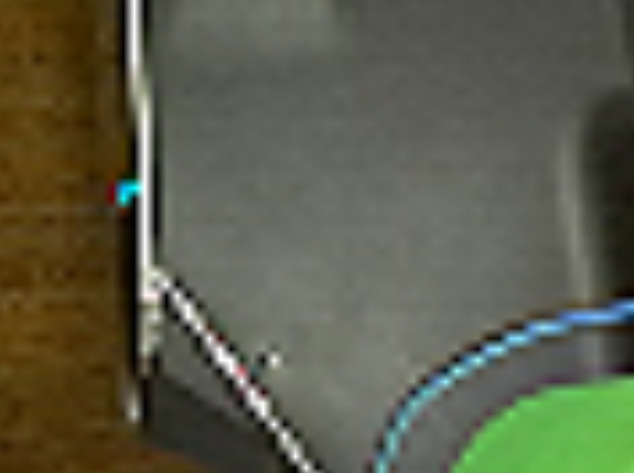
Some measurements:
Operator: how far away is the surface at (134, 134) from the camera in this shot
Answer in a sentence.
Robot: The image puts the surface at (134, 134) at a depth of 421 mm.
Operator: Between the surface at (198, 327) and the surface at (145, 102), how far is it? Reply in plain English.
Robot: Straight-line distance, the surface at (145, 102) to the surface at (198, 327): 101 mm.
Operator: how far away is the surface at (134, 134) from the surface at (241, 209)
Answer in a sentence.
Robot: Going straight from the surface at (241, 209) to the surface at (134, 134) covers 57 mm.
